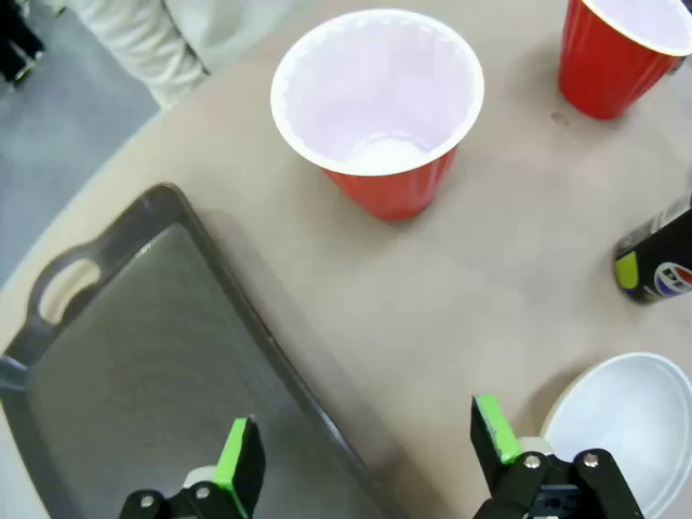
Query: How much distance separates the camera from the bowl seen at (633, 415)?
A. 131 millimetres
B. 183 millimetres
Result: B
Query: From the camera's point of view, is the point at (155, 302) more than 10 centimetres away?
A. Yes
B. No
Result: A
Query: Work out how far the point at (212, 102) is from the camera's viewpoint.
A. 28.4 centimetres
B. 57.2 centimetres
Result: A
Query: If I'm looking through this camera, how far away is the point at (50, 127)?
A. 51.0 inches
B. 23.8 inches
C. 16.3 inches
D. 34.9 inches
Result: A
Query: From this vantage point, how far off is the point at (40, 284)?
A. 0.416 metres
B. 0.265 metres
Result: B
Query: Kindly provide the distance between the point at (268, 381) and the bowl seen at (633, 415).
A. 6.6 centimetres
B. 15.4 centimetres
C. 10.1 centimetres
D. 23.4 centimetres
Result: D
